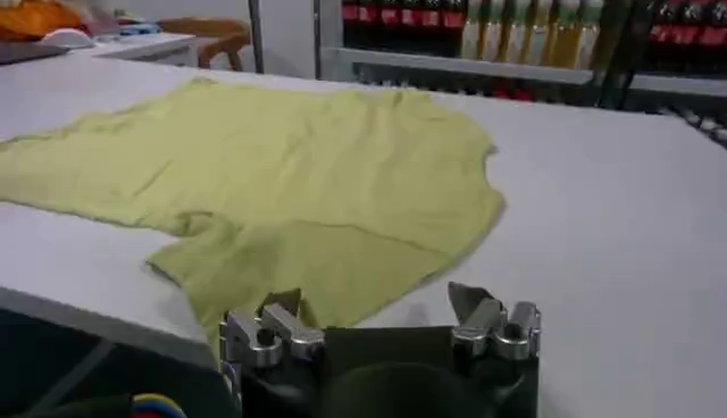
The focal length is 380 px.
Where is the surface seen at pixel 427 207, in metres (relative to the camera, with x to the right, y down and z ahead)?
(0.054, -0.008, 0.342)

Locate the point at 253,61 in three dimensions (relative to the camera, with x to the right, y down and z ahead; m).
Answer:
(-0.650, -0.878, 2.133)

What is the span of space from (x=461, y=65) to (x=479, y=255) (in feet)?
3.79

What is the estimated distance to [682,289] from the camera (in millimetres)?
265

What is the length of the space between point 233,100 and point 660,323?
59.6cm

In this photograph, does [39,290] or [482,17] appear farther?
[482,17]

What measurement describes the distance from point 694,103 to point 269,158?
62.18 inches

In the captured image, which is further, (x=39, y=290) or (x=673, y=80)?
(x=673, y=80)

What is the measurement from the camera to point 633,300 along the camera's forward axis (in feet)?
0.83

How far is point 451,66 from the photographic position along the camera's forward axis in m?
1.30

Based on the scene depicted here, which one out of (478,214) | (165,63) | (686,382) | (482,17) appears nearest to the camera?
(686,382)

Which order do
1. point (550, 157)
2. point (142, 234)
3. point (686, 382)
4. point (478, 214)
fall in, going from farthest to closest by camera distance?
point (550, 157)
point (478, 214)
point (142, 234)
point (686, 382)

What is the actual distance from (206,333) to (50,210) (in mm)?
224

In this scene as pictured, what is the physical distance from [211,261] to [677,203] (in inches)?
17.03

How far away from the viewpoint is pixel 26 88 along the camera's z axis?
62.8 cm

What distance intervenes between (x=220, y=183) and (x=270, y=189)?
52 millimetres

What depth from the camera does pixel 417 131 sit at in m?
0.51

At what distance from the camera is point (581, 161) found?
44.6 centimetres

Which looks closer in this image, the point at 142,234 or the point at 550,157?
the point at 142,234

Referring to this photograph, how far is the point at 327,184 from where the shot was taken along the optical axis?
0.37 m

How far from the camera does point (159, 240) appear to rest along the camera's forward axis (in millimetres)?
293

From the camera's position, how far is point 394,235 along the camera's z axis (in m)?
0.30

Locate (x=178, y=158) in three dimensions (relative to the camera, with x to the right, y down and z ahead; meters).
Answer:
(-0.210, -0.064, 0.415)
